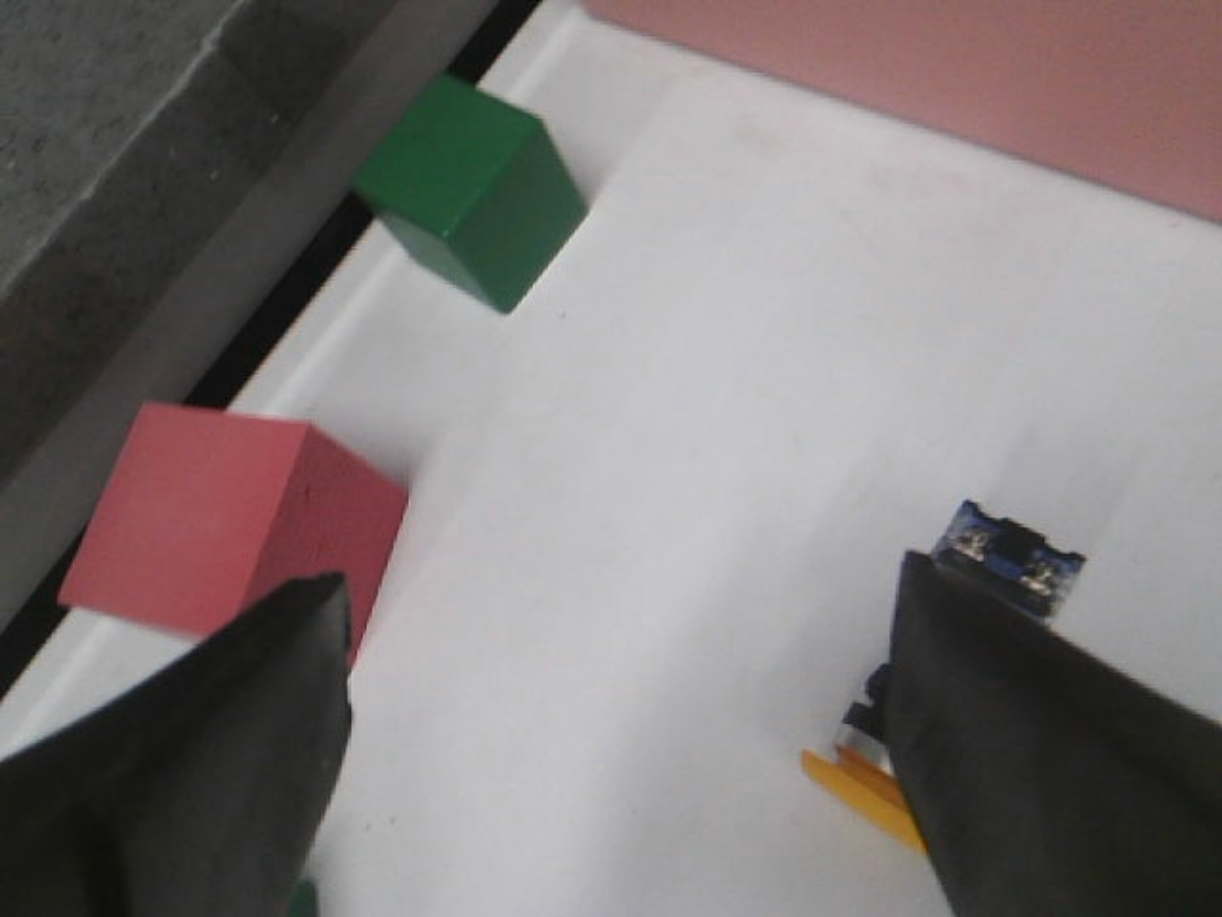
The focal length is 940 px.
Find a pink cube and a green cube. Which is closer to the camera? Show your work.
Pink cube: at (222, 505), depth ≈ 25.3 cm
Green cube: at (468, 182), depth ≈ 29.0 cm
Compare the depths: 25.3 < 29.0
Closer: pink cube
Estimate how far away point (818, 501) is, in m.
0.27
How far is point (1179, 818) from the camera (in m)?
0.06
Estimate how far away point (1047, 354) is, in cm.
26.8
